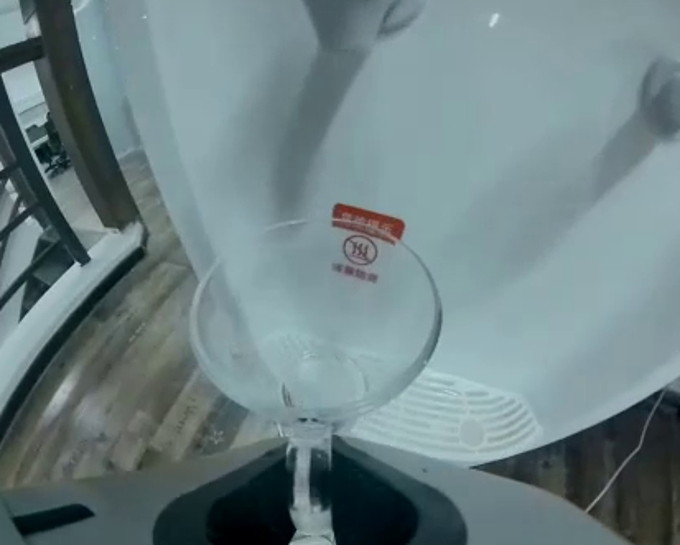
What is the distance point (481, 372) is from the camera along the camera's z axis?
0.15 m

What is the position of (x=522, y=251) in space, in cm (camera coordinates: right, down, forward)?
(7.4, -1.1, 9.1)

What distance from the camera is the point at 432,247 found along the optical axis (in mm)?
107

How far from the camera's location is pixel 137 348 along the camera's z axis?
1.906ft

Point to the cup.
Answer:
[316,326]

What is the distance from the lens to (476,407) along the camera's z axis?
0.500 ft

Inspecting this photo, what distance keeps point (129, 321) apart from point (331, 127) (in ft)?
2.95

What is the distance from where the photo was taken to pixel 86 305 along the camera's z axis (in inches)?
26.26

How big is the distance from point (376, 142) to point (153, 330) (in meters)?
0.83

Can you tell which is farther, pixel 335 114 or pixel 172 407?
pixel 172 407

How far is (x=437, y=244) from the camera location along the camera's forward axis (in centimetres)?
10.5

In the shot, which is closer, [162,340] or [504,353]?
[504,353]

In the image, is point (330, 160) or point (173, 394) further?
point (173, 394)

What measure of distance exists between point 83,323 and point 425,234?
3.528ft

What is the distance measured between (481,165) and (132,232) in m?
1.28

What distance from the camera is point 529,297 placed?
10.1cm

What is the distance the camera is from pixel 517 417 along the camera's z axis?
0.15 meters

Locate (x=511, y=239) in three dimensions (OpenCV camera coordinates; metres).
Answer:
(0.068, -0.015, 0.091)
